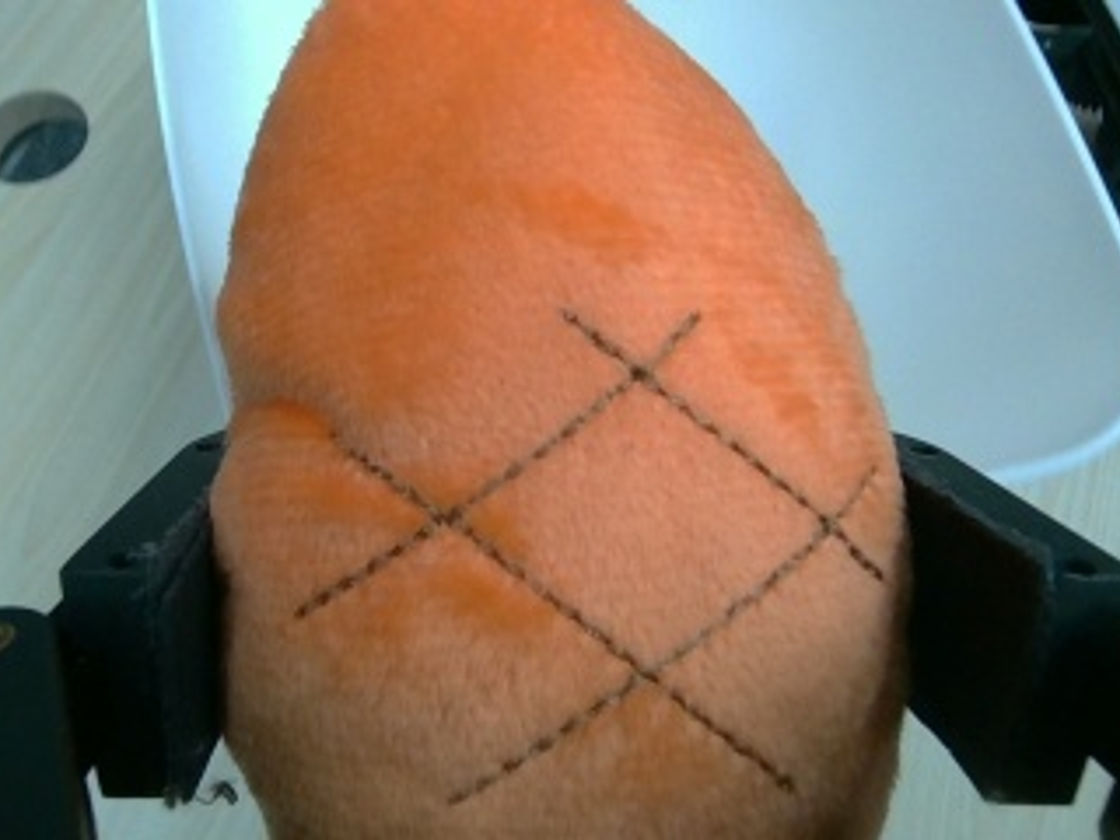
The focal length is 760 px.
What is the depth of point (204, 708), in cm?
7.3
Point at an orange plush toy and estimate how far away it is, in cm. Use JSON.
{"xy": [561, 516], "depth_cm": 6.2}
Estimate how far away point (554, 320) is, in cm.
6.3
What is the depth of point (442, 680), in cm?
6.2
